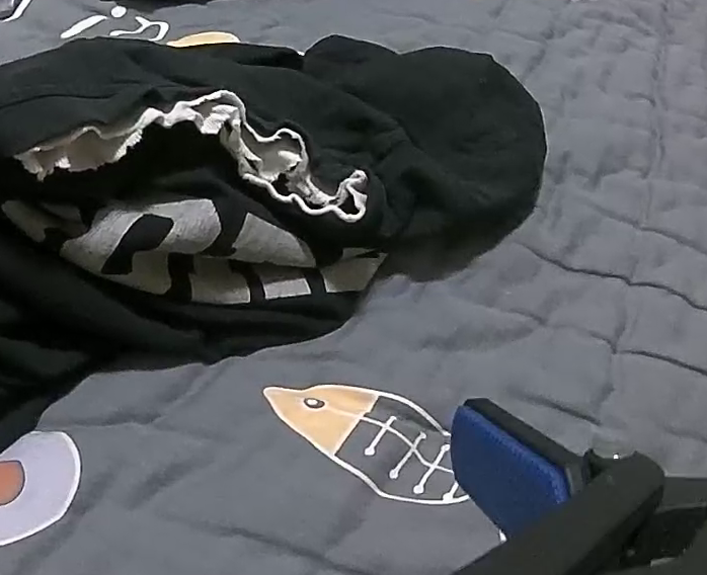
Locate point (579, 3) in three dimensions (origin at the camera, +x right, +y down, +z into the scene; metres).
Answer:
(0.244, -0.283, 0.714)

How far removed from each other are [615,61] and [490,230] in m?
0.303

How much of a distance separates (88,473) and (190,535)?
0.052m

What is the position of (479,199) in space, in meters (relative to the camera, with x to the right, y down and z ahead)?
(0.069, -0.046, 0.401)

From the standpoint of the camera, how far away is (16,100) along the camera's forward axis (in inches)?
10.74

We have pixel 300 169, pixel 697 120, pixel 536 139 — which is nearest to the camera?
pixel 300 169

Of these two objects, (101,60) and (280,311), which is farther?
(280,311)

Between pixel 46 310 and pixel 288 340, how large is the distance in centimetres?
11.6

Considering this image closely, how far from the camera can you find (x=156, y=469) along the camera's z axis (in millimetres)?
303

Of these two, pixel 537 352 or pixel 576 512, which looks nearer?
pixel 576 512

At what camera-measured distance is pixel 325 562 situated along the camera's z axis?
28.4 centimetres

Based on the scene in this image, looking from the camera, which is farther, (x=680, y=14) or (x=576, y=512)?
(x=680, y=14)

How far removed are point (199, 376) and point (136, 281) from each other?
0.171 feet

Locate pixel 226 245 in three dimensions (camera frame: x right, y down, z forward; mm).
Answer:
(-56, -19, 332)

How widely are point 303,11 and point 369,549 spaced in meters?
0.482

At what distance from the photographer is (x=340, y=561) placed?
0.285 metres

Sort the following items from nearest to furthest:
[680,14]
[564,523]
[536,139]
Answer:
1. [564,523]
2. [536,139]
3. [680,14]

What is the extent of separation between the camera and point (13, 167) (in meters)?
0.279

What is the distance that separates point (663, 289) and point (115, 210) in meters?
0.311

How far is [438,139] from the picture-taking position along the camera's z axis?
0.419 meters

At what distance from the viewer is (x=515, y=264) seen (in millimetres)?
420

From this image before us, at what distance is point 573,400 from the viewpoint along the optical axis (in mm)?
356

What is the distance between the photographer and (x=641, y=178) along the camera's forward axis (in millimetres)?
496
